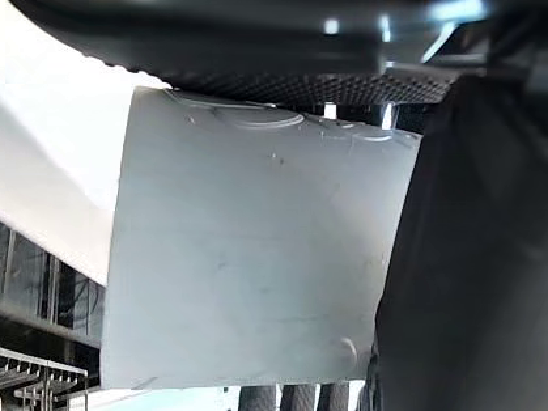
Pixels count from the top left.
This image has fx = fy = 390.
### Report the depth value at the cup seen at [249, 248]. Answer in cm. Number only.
7.7

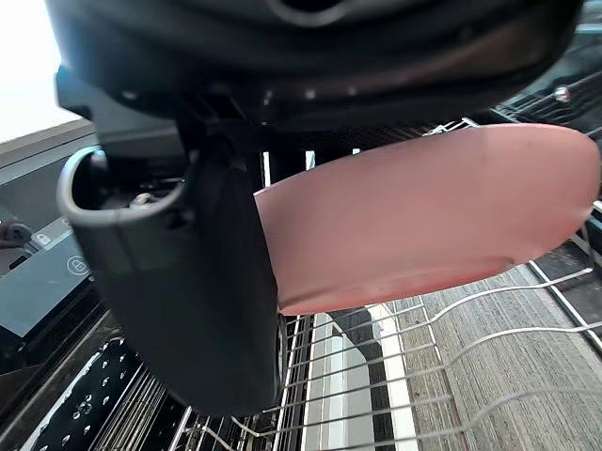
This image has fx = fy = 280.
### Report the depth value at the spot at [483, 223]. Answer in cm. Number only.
8.5

